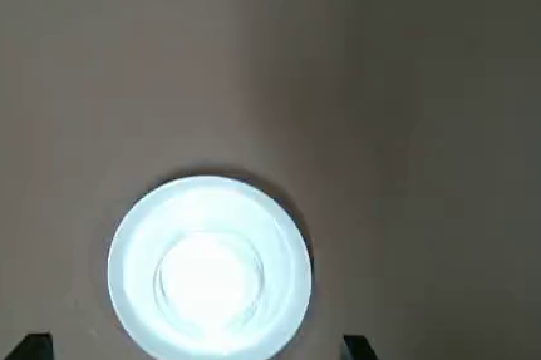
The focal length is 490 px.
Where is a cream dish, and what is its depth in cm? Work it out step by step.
Location: (210, 272)
Endpoints: (108, 275), (310, 275)
Size in the image = 310 - 108 = 202 px
Actual size ≈ 18.5 cm
Depth = focal length × actual size / size in the image = 490 × 18.5 / 202 = 44.9 cm
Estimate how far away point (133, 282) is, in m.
0.457
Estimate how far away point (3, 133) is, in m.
0.459
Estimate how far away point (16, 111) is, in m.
0.455
